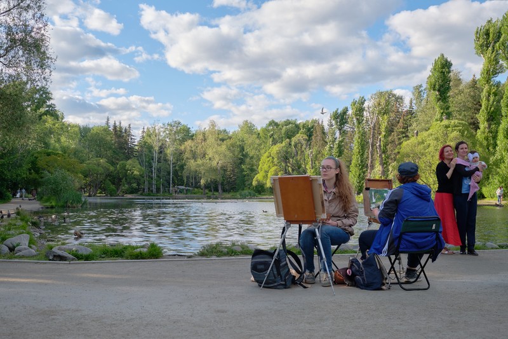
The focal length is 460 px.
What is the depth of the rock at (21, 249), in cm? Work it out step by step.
Edges: (14, 253), (29, 248)
Actual span ≈ 32.2 cm
Span in the image = √((29 − 14)² + (253 − 248)²) = 16 px
Depth = focal length × actual span ÷ span in the image = 460 × 32.2 ÷ 16 = 925.8 cm
